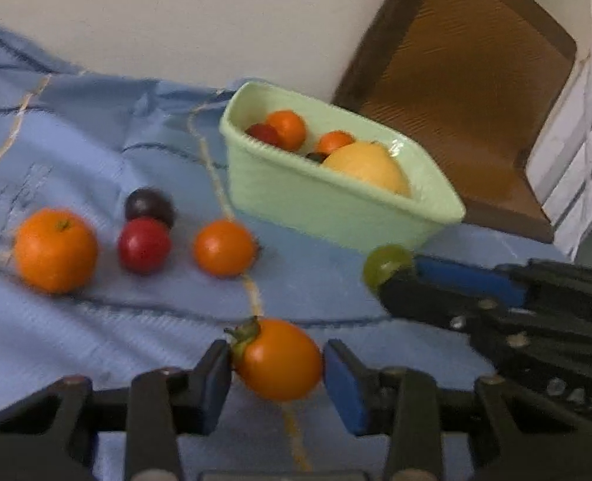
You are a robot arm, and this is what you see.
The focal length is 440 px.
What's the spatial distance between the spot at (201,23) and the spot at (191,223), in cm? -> Approx. 22.7 cm.
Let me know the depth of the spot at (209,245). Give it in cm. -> Approx. 20.8 cm.
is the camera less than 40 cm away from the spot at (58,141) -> Yep.
